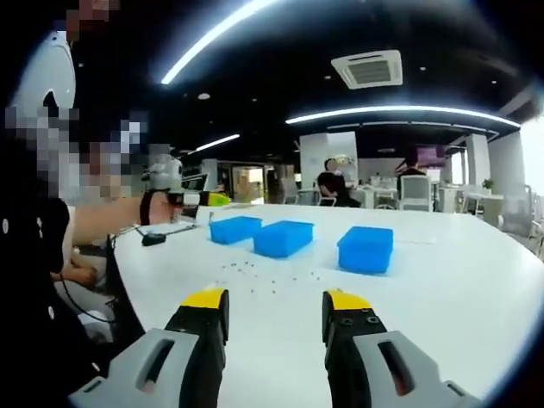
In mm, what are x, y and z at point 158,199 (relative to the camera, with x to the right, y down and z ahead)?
(-237, -11, 326)

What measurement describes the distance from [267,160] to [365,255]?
4.593 meters

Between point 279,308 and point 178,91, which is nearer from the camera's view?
point 279,308

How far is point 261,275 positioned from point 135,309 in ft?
0.847

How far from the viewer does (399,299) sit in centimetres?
21.0

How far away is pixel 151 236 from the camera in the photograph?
538 millimetres

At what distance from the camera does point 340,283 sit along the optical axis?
297 millimetres

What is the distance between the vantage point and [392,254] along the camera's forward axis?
38.1cm

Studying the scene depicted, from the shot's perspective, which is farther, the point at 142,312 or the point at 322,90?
the point at 322,90

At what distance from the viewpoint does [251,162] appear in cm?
474.1

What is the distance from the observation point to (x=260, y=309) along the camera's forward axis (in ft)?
0.796

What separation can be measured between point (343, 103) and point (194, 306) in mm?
3800

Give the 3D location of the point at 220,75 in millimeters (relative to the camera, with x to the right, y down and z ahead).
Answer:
(-774, -1919, 2130)

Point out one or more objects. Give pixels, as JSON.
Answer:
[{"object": "desk", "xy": [443, 282]}]

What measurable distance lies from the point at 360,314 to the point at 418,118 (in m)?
5.146

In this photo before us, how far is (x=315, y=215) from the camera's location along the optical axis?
92.0 cm

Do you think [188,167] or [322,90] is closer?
[322,90]

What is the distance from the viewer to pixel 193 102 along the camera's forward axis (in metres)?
2.816
